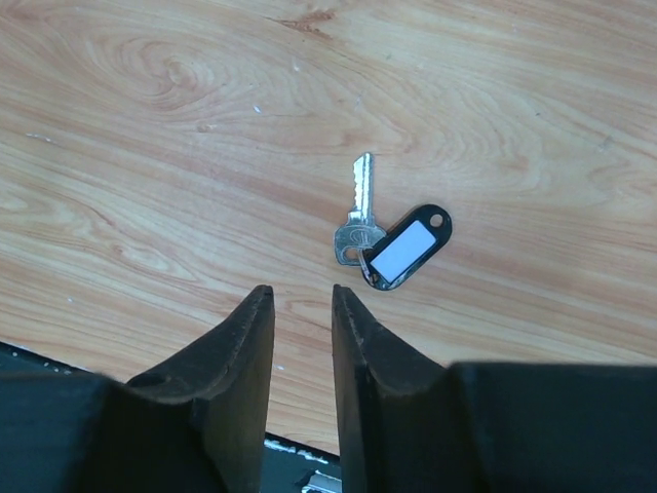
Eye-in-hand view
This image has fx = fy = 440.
Along the camera's viewing axis, the silver key is 20.7 centimeters out.
For alignment with the silver key, the direction of travel is right.
